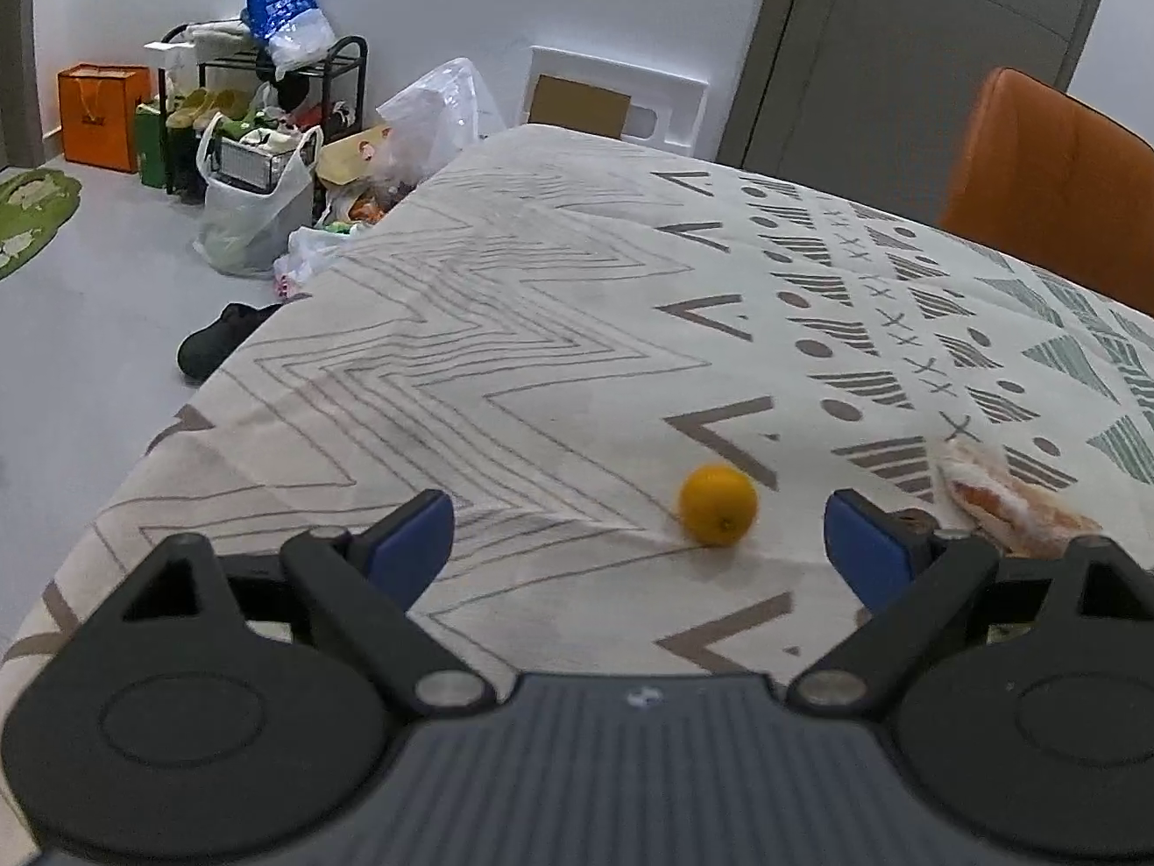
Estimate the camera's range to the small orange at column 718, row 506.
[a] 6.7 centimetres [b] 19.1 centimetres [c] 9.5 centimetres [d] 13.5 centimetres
[b]
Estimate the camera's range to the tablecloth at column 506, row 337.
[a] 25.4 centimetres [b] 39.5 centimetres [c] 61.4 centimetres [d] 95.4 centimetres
[a]
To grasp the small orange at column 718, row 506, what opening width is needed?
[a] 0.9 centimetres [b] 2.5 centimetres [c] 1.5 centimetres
[b]
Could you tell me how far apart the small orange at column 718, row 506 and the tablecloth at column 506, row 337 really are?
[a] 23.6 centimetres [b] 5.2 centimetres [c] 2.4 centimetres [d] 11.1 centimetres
[d]
